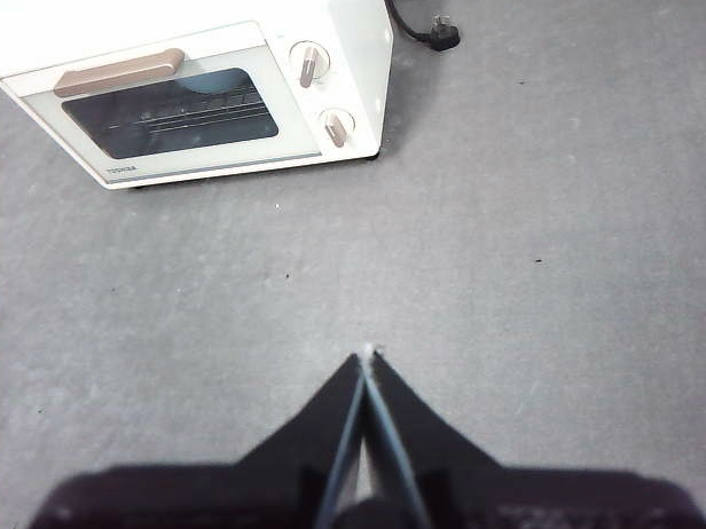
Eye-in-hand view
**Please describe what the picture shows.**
The picture shows a white toaster oven with a handle and two knobs on a grey surface, with a black plug beside it and dark gripper fingers at the bottom edge.

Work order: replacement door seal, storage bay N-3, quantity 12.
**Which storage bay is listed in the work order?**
The storage bay listed is N-3.

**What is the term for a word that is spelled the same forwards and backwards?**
A palindrome.

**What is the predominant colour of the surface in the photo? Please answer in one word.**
Grey

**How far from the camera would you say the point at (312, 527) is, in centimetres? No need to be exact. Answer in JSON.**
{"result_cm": 7}

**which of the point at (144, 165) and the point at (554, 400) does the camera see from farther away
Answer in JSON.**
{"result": "point at (144, 165)"}

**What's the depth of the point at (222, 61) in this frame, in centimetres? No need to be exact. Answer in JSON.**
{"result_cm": 47}

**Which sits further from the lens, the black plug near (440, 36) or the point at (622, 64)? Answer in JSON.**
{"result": "black plug near (440, 36)"}

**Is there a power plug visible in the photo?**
Yes, there is.

